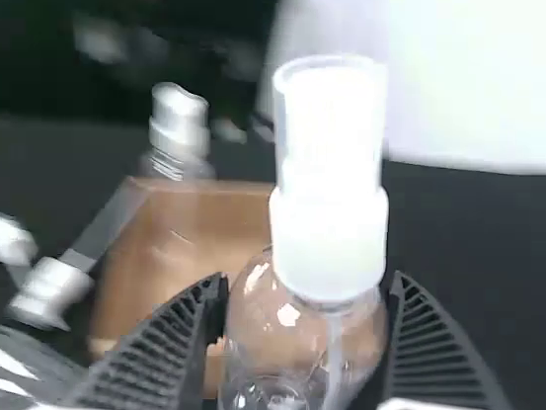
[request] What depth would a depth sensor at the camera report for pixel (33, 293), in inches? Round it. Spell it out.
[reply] twelve inches
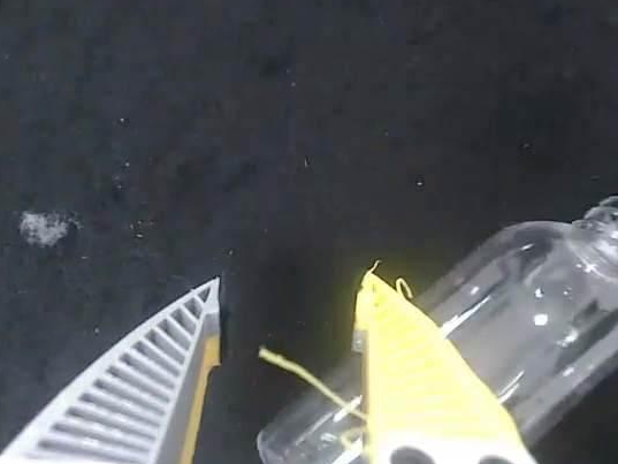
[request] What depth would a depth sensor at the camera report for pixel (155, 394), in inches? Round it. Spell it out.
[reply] four inches
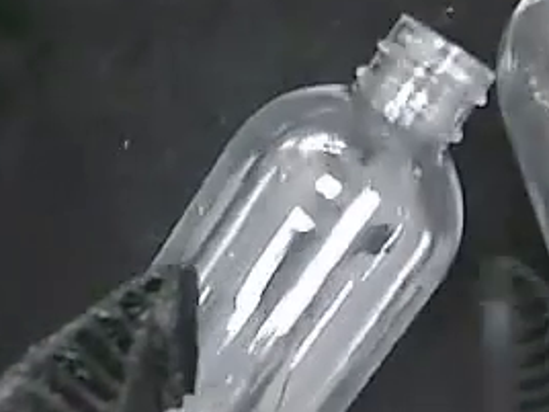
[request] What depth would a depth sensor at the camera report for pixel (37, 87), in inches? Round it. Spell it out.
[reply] seven inches
